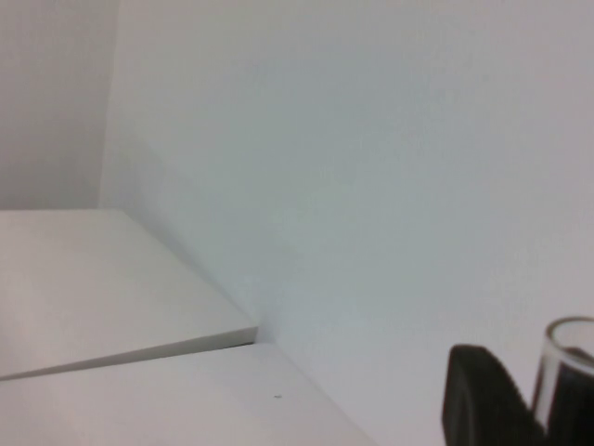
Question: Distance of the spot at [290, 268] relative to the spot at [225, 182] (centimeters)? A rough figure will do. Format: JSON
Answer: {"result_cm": 14}

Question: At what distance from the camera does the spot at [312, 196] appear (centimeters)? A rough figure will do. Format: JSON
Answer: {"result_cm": 54}

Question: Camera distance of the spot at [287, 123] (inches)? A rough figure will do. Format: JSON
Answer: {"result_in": 22}

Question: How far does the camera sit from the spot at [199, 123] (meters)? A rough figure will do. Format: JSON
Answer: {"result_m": 0.68}

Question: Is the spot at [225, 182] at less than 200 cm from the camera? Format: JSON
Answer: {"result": true}

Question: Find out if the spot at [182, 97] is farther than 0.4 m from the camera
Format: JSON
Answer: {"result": true}

